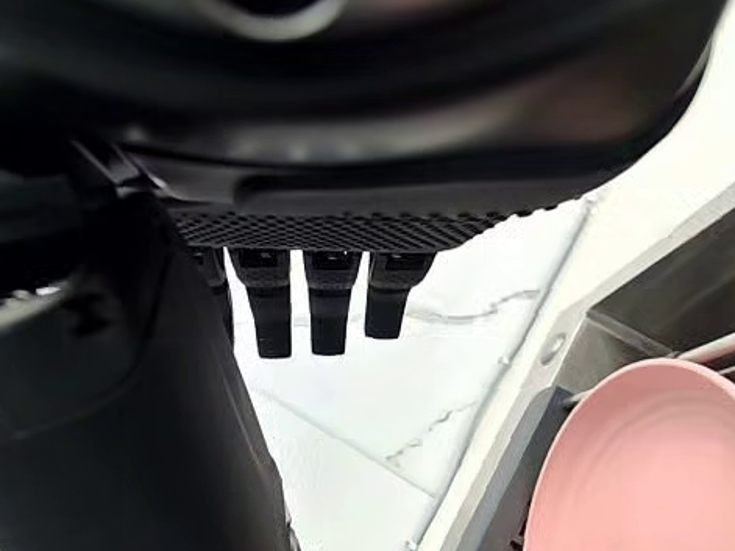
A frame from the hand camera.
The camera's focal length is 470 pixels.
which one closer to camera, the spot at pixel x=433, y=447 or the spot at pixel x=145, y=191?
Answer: spot at pixel x=145, y=191
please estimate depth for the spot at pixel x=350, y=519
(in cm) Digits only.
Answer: 44.6
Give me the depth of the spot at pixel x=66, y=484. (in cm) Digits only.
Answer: 4.5
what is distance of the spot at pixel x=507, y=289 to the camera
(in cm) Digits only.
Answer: 53.7
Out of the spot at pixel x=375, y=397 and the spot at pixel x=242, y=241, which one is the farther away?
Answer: spot at pixel x=375, y=397
